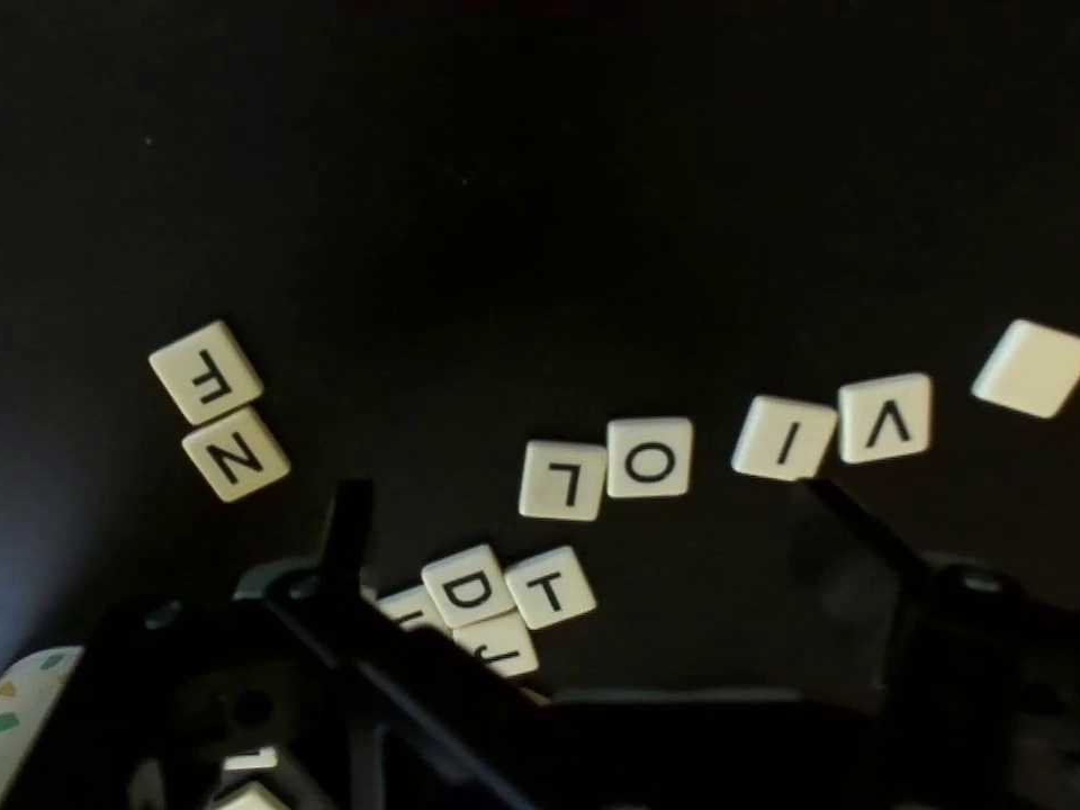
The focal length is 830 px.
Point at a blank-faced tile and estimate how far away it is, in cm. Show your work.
Pixel: (1036, 369)
Opposite edges: (997, 345), (1072, 392)
Size in the image = √((1072 - 997)² + (392 - 345)²) = 89 px
Real size ≈ 2.1 cm
Distance = focal length · real size / size in the image = 830 · 2.1 / 89 = 19.6 cm
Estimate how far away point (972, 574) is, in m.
0.121
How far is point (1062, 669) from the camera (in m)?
0.112
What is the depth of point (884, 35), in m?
0.159
